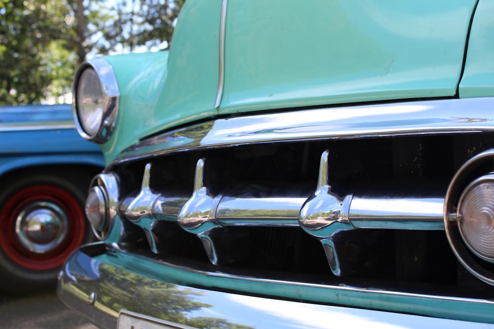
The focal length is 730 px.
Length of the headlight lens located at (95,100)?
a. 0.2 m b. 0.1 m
a
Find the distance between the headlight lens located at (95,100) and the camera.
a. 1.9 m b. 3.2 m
a
